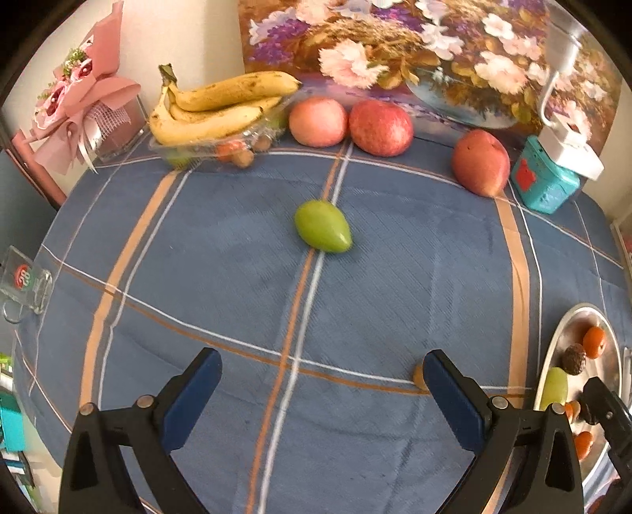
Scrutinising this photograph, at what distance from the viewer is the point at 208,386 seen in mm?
88

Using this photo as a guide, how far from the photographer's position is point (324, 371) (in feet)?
0.568

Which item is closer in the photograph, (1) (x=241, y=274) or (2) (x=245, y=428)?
(2) (x=245, y=428)

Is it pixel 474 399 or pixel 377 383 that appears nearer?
pixel 474 399

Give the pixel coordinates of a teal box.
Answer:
(547, 184)

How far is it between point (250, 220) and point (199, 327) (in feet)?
0.375

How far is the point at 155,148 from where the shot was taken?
235mm

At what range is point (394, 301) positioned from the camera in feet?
0.629

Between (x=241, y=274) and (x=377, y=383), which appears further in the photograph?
(x=241, y=274)

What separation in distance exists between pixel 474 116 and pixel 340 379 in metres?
0.360

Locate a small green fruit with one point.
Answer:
[323,225]

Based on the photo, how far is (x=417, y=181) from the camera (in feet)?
0.800

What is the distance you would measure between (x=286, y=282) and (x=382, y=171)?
16.6cm

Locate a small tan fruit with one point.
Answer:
(419,376)

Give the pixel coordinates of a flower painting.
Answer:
[415, 51]

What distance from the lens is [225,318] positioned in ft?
0.632

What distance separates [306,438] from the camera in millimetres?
152

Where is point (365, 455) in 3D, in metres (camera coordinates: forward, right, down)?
(0.145, 0.035, 0.133)

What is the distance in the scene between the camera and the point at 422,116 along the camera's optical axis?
25.7cm

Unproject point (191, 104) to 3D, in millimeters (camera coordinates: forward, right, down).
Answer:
(224, -167, -226)

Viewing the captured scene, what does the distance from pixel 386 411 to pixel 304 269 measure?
0.134 meters
